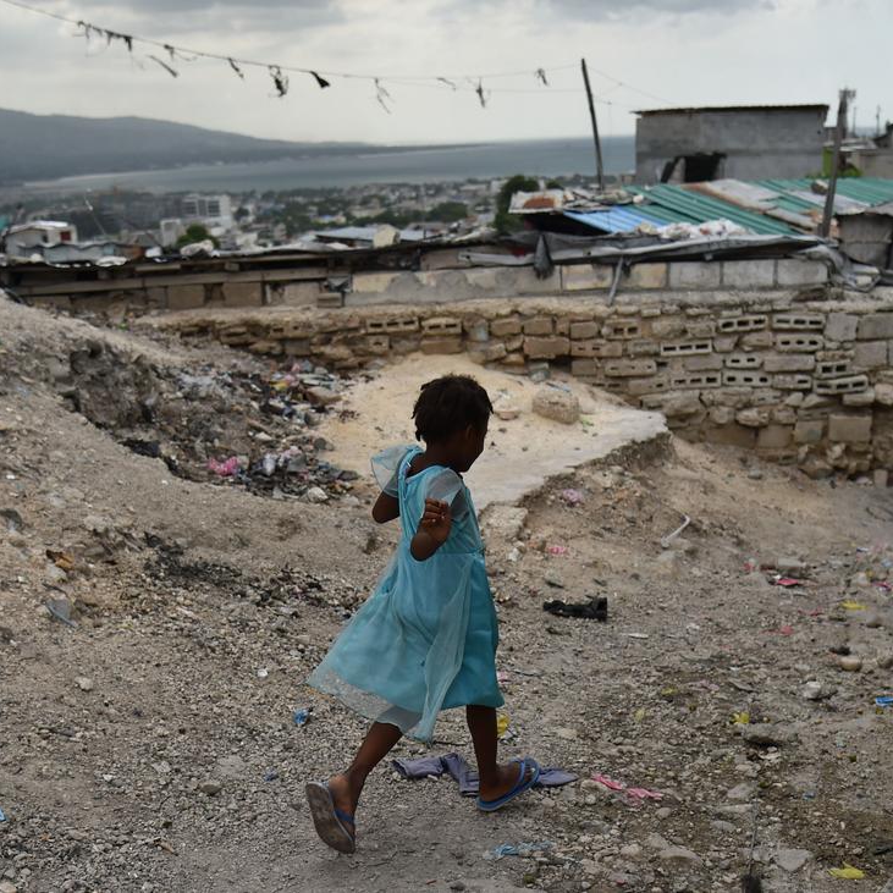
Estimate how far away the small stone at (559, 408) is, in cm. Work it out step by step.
Endpoints: (531, 406), (581, 406)
Physical size ≈ 35.0 cm
Size in pixels = 581 − 531 = 50 px
Focal length ≈ 1120 px
Distance = focal length × physical size / size in pixels = 1120 × 35.0 / 50 = 784.0 cm
